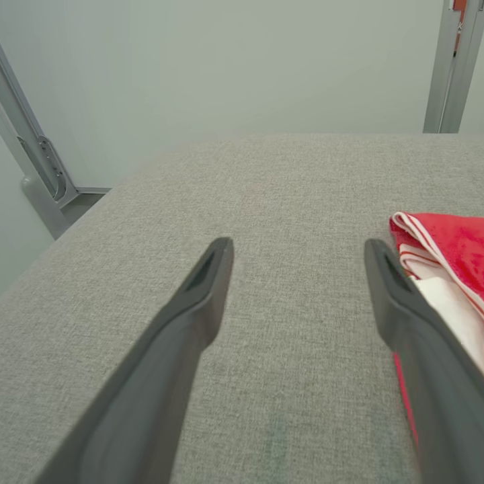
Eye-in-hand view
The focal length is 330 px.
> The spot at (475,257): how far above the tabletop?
approximately 25 millimetres
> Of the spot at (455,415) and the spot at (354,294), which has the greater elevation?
the spot at (455,415)
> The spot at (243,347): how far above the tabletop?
approximately 0 millimetres
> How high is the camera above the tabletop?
approximately 168 millimetres
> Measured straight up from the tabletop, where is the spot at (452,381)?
approximately 102 millimetres
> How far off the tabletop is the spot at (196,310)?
approximately 107 millimetres
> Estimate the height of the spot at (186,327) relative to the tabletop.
approximately 107 millimetres
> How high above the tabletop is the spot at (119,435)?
approximately 110 millimetres
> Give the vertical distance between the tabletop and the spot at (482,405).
approximately 103 millimetres
